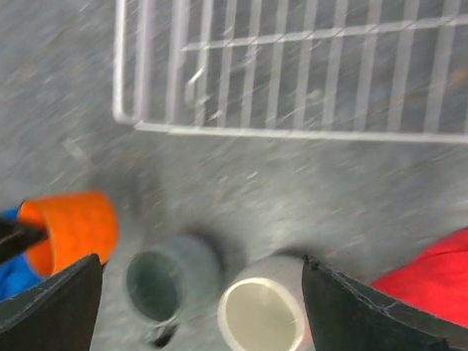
Along the approach vector, what's the offset from the TCP to the dish rack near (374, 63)? Give it in inches. Format: JSON
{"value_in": 10.0}
From the wrist camera, does the dish rack show up left or right of the gripper? Format: JSON
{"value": "right"}
How far does the orange mug sit to either side of the jaws? Give it in inches. Format: JSON Count right as positive.
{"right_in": -5.1}
